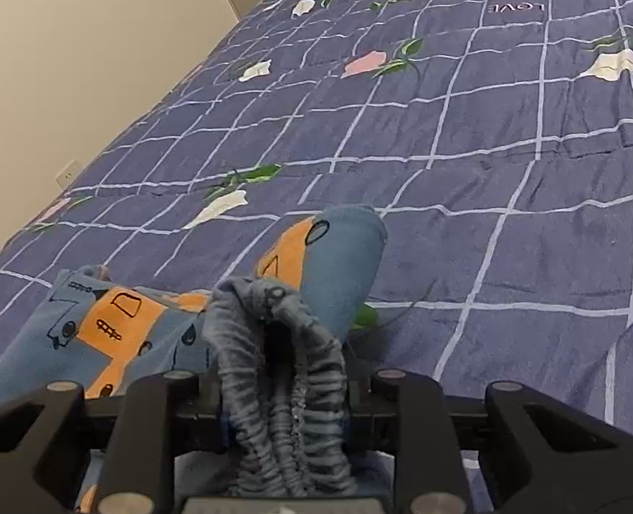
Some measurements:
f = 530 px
Prompt: How far back from the lens is the stretchy waistband located at column 286, row 395? Use a full sentence.
Response: The range from the camera to the stretchy waistband located at column 286, row 395 is 116 millimeters.

Prompt: Which is closer: the surface at column 122, row 315, the surface at column 246, row 1? Use a full sentence.
Response: Looking at the surface at column 122, row 315 and the surface at column 246, row 1, the camera sits closer to the surface at column 122, row 315.

Prompt: The surface at column 198, row 94 or the surface at column 553, row 199, farther from camera? Use a full sentence.
Response: Comparing the surface at column 198, row 94 with the surface at column 553, row 199, the object at greater depth is the surface at column 198, row 94.

Prompt: How far off is the stretchy waistband located at column 286, row 395 from the surface at column 553, row 199? Use a full sentence.
Response: The 3D distance between the surface at column 553, row 199 and the stretchy waistband located at column 286, row 395 comes to 182 millimeters.

Prompt: Which of the surface at column 583, row 193 and the surface at column 234, row 423 is the camera farther from? Use a full sentence.
Response: Of the surface at column 583, row 193 and the surface at column 234, row 423, the one with the larger depth is the surface at column 583, row 193.

Prompt: Report the point-to-point distance between the surface at column 246, row 1 and the surface at column 441, row 366. Use a full sentence.
Response: Measured in 3D, the distance from the surface at column 246, row 1 to the surface at column 441, row 366 is 1890 millimeters.

